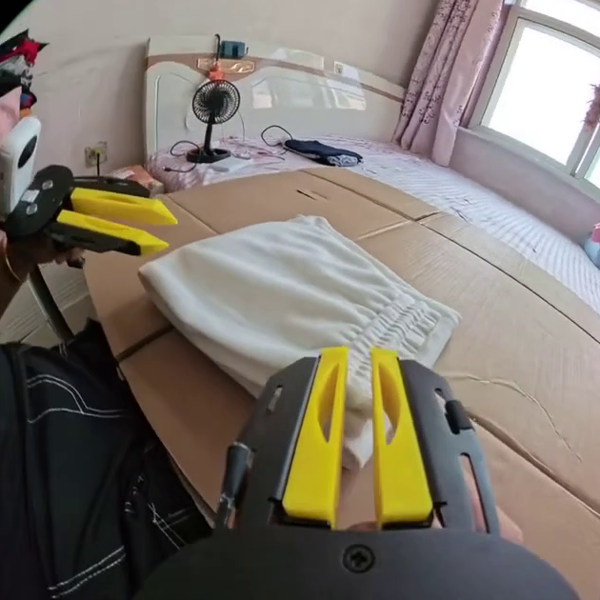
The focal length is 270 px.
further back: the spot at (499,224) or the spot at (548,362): The spot at (499,224)
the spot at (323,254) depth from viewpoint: 0.538m
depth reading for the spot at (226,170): 1.281m
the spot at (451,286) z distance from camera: 0.650m
